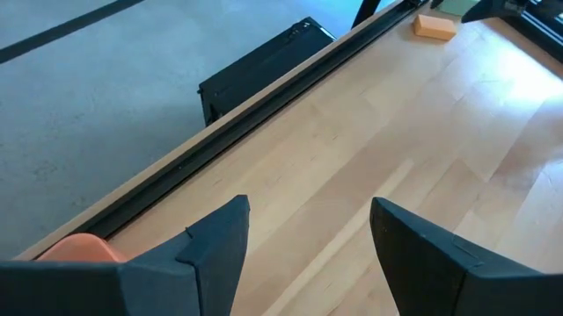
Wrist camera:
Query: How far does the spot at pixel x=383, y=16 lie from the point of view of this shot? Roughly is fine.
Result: 45 centimeters
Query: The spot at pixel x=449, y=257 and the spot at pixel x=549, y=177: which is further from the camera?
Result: the spot at pixel x=549, y=177
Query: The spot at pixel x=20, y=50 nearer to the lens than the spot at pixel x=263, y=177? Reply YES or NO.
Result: NO
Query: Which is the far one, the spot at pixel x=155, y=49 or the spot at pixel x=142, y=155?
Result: the spot at pixel x=155, y=49
